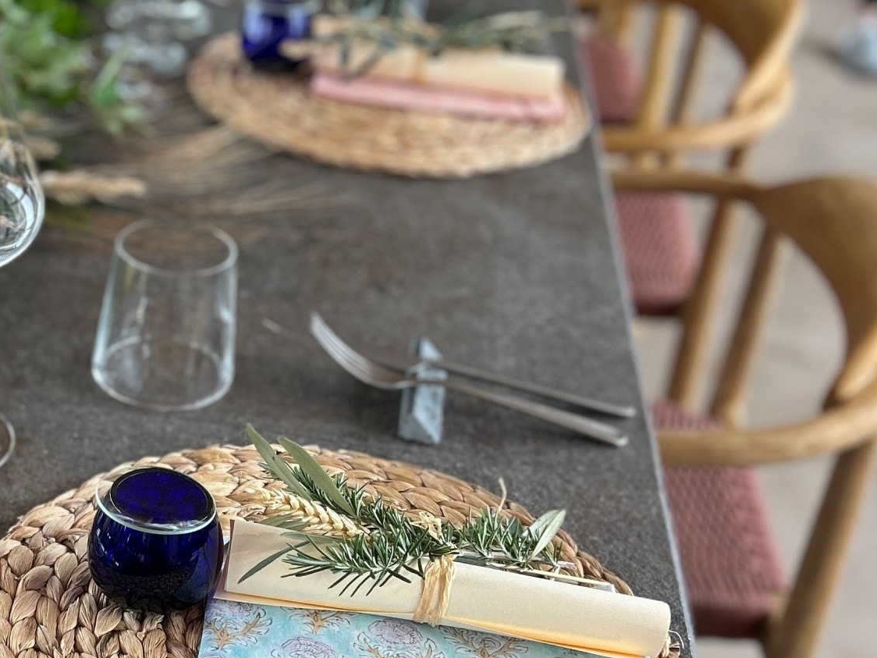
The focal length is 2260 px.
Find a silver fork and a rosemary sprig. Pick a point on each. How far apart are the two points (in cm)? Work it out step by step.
Silver fork: at (457, 385), depth ~ 127.6 cm
Rosemary sprig: at (393, 529), depth ~ 106.1 cm
Offset across the image ~ 9.3 cm
Depth offset = 127.6 - 106.1 = 21.5 cm
Straight-line distance = sqrt(offset across the image**2 + depth offset**2) = sqrt(9.3**2 + 21.5**2) = 23.4 cm
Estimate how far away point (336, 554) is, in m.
1.05
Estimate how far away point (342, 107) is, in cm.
163.8
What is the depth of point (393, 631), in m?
1.05
